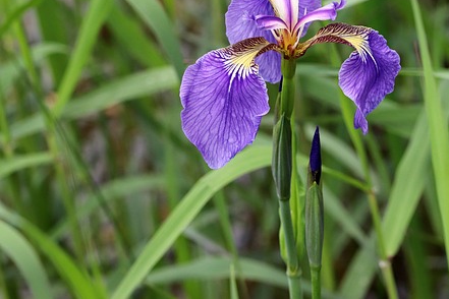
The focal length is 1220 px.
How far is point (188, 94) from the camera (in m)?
0.450
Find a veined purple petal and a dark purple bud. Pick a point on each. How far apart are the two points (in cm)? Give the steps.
Veined purple petal: at (224, 100), depth ≈ 45.4 cm
Dark purple bud: at (316, 158), depth ≈ 47.3 cm
Offset across the image ≈ 4.1 cm
Depth offset = 47.3 - 45.4 = 1.9 cm
Distance = √(offset across the image² + depth offset²) = √(4.1² + 1.9²) = 4.5 cm
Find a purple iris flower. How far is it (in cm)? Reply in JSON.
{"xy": [249, 66], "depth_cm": 46.4}
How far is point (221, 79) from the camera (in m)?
0.458
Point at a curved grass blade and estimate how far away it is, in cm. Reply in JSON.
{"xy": [136, 2], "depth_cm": 61.9}
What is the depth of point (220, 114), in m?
0.451
